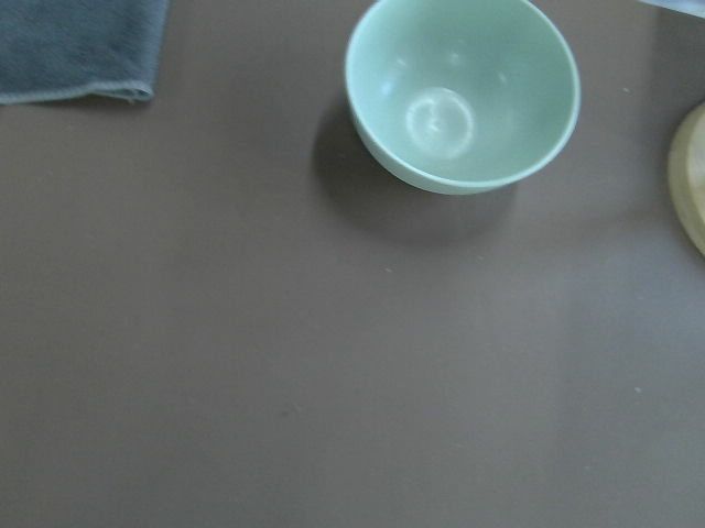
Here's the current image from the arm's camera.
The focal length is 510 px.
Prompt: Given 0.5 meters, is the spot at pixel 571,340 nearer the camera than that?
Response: yes

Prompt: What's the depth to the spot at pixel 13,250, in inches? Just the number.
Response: 11.4

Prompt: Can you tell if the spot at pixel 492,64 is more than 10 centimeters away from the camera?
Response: yes

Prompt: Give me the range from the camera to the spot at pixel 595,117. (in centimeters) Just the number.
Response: 35.1

